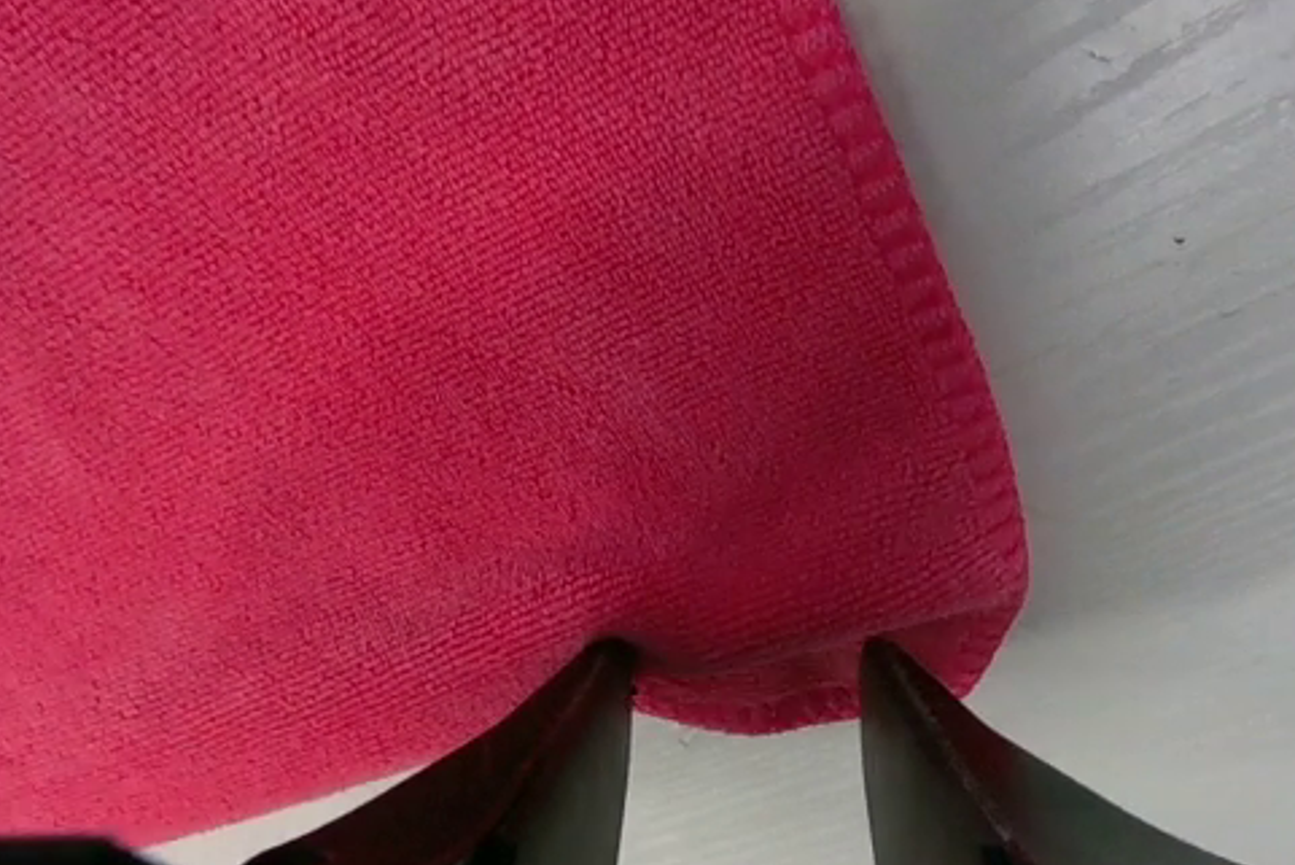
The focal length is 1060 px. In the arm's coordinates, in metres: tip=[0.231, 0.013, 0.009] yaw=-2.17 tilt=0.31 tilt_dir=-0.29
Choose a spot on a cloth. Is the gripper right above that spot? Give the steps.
Cloth: pixel (413, 292)
Going straight down, the gripper lands at: (744, 667)
Gap right in the image ≈ -0.036 m
Gap up in the image ≈ 0.055 m
Image right, in the arm's axes = (cos(yaw), sin(yaw)) = (cos(-2.17), sin(-2.17)) = (-0.564, -0.826)
Image up, in the arm's axes = (-sin(yaw), cos(yaw)) = (0.826, -0.564)
Move = gap right × image right + gap up × image up = -0.036 × (-0.564, -0.826) + 0.055 × (0.826, -0.564) = (0.066, -0.001) m
Goal = tip + move = (0.231, 0.013) + (0.066, -0.001) = (0.297, 0.012) m
Distance to move = √(0.066² + (-0.001)²) = 0.066 m
Lined up (within 0.02 m)? 0.066 ≥ 0.02, so no
